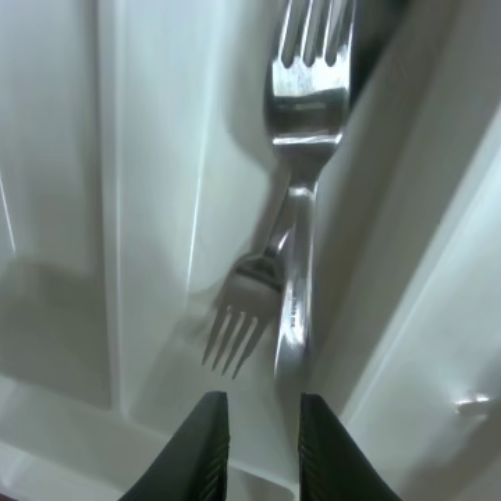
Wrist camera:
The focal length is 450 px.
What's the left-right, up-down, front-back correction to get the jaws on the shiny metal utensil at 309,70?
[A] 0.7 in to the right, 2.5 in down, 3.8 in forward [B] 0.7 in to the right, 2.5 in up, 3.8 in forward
B
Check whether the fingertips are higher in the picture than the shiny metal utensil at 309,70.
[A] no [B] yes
A
